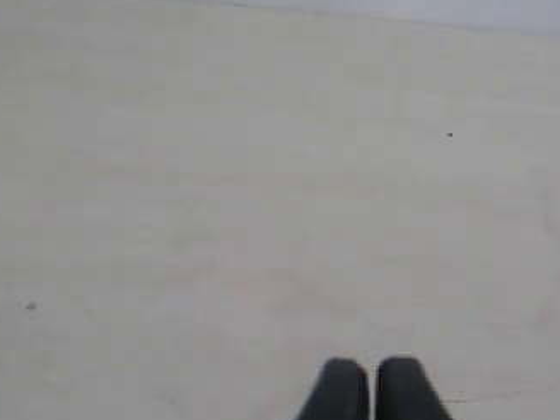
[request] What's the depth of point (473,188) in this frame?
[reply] approximately 465 millimetres
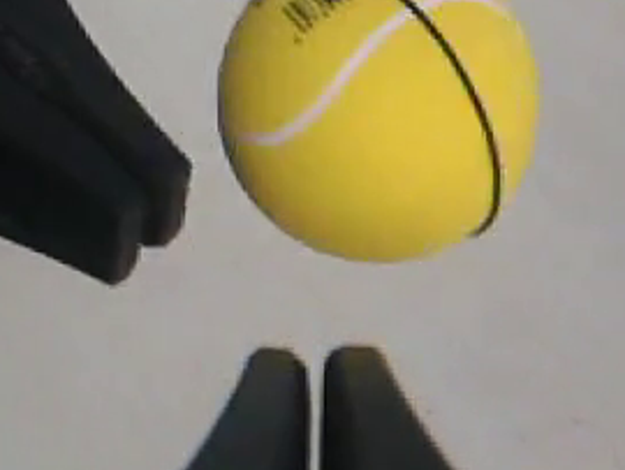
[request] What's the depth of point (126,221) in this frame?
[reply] approximately 176 millimetres
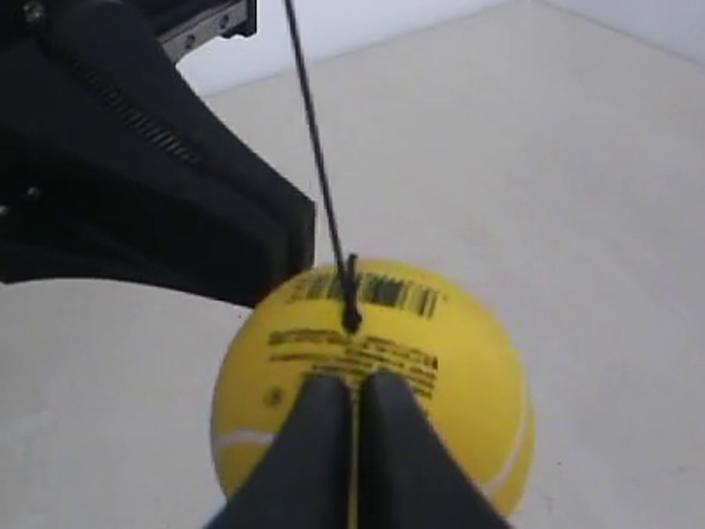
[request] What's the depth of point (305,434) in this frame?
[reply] approximately 97 millimetres
